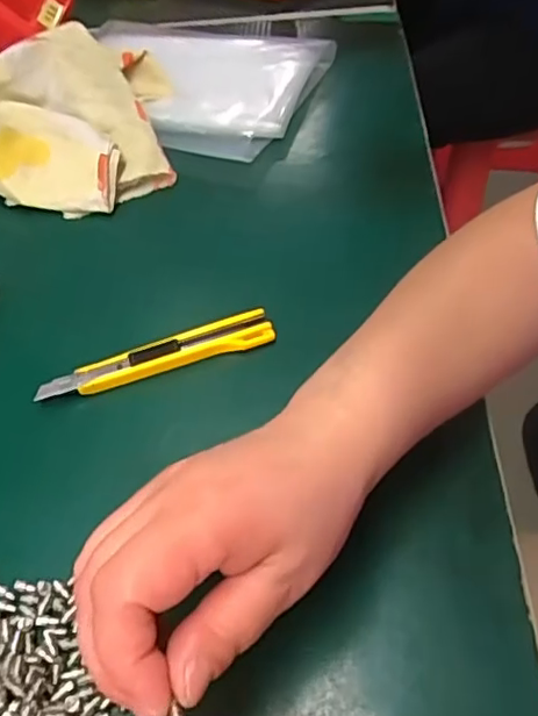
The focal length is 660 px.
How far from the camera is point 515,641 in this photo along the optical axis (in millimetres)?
271

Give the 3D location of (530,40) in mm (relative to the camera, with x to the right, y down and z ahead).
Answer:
(377, -459, 943)

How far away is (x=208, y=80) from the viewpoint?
1.824 feet

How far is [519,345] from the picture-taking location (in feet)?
1.068

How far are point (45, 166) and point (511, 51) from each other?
2.483 feet

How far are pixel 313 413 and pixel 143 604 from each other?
10.4 centimetres

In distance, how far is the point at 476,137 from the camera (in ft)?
3.505

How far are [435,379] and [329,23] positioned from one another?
1.701 ft

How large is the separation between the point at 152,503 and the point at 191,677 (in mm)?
55

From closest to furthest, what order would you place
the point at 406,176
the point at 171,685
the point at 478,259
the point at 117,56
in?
the point at 171,685, the point at 478,259, the point at 406,176, the point at 117,56

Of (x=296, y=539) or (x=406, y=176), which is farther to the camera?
(x=406, y=176)

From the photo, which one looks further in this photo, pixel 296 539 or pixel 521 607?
pixel 521 607

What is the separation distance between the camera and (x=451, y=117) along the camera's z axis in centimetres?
101.7

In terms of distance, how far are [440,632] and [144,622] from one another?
0.133m

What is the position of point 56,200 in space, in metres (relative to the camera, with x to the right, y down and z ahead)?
(-0.157, -0.116, 0.484)

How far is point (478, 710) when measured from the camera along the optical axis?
0.838ft

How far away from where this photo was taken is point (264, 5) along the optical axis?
69.5cm

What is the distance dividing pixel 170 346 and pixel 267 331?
57 mm

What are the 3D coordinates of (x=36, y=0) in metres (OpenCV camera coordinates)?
(-0.246, -0.379, 0.688)

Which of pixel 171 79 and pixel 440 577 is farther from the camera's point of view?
pixel 171 79

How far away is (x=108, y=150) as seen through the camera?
0.486 metres

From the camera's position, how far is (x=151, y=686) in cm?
21.0

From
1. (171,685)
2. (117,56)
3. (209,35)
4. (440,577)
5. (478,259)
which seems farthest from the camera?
(209,35)
